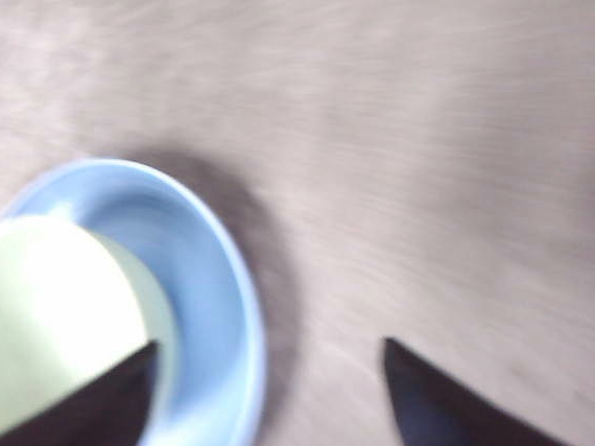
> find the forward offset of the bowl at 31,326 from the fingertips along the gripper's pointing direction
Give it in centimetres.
12.4 centimetres.
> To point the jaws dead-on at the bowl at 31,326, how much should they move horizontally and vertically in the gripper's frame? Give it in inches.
Left: 5.2 inches, down: 2.7 inches.
